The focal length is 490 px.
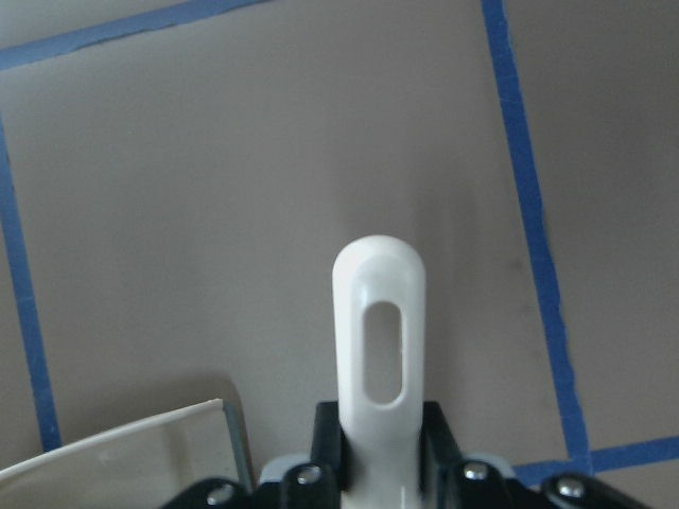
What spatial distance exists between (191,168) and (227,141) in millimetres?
21

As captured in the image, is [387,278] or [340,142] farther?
[340,142]

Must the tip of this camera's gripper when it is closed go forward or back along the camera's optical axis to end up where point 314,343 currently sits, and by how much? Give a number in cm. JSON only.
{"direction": "forward", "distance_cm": 6.6}

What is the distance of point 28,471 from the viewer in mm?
210

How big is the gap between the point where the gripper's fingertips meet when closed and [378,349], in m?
0.057

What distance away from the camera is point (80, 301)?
23.6 centimetres

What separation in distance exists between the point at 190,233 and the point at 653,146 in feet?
0.694

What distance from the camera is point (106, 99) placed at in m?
0.236

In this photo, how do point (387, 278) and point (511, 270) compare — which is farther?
point (511, 270)

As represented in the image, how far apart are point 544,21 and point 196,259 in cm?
19.1

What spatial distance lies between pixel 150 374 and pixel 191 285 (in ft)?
0.154

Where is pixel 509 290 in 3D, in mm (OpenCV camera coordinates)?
(75, 15, 219)

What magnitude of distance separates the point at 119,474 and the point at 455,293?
165 millimetres

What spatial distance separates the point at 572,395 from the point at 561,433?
18mm

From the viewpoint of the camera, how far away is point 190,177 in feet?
0.762

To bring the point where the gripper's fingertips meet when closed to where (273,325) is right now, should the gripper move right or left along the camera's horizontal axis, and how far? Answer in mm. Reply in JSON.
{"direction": "left", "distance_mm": 44}

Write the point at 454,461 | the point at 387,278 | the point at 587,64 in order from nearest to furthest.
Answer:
the point at 454,461 < the point at 387,278 < the point at 587,64

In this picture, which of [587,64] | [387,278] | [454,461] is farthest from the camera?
[587,64]

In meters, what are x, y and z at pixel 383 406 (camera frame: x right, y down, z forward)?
(0.012, 0.043, 0.140)

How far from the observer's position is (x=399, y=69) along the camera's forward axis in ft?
0.735

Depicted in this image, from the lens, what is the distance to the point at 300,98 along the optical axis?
0.747 feet

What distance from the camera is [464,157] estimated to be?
221 mm

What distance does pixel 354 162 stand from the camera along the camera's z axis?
0.225 m

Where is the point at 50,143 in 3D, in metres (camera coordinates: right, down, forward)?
(-0.141, -0.055, 0.238)

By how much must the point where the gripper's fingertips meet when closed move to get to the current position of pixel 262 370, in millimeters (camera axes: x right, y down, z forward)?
(-49, -5, 68)

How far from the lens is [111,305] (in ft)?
0.771
